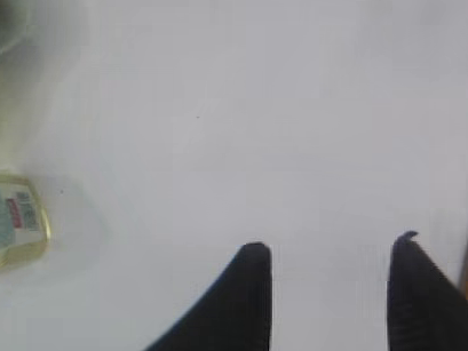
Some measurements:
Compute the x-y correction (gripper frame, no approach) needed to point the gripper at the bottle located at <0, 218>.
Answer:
0.180m to the left and 0.083m down
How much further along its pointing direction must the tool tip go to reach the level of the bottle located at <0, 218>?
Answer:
0.175m
